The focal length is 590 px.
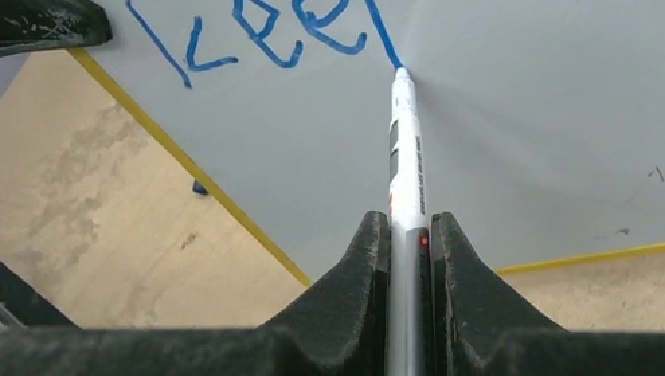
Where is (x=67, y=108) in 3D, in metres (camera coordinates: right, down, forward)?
(-0.241, -0.075, 0.575)

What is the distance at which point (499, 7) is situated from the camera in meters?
0.170

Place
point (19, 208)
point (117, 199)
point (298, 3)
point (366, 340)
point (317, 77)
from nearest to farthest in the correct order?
point (366, 340) < point (298, 3) < point (317, 77) < point (117, 199) < point (19, 208)

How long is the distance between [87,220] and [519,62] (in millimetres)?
409

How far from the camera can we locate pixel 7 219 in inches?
21.86

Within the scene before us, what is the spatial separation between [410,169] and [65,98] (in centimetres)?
50.8

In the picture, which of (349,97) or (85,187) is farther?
(85,187)

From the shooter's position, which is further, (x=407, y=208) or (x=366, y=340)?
(x=407, y=208)

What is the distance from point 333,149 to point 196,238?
22.2 centimetres

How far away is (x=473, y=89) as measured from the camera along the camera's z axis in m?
0.196

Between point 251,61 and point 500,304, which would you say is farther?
point 251,61

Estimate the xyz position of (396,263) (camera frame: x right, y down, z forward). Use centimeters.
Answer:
(1.4, 1.6, 12.3)

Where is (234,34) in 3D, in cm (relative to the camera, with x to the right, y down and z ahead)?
(-3.2, -5.1, 19.9)

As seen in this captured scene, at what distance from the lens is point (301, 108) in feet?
0.721

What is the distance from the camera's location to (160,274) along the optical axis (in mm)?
435

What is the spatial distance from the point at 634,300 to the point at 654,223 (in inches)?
2.00

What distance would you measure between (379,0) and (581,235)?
0.466 ft

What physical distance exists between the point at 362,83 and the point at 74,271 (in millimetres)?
360

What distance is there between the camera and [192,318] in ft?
1.324

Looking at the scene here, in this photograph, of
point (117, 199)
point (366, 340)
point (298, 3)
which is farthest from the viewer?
point (117, 199)

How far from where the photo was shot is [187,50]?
209mm

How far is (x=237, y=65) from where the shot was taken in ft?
0.687

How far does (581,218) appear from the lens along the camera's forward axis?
237 millimetres
